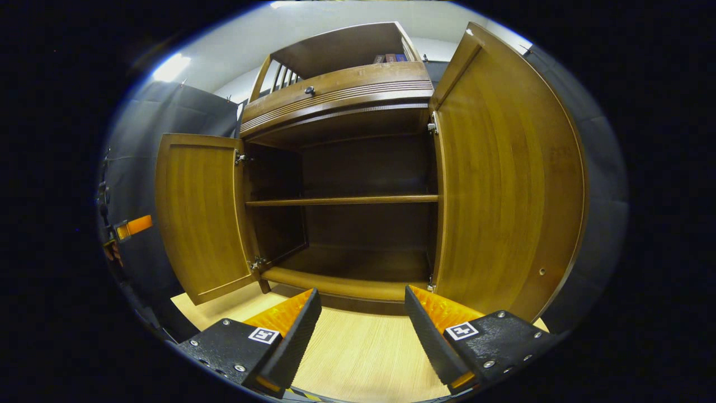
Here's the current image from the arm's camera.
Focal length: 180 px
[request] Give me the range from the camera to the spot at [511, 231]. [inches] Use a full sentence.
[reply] The picture puts the spot at [511, 231] at a depth of 4.0in.
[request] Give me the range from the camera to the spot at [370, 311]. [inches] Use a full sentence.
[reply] The picture puts the spot at [370, 311] at a depth of 19.3in.
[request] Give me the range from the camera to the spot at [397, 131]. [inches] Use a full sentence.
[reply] The picture puts the spot at [397, 131] at a depth of 21.2in.
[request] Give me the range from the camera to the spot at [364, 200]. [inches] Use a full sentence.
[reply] The picture puts the spot at [364, 200] at a depth of 14.8in.
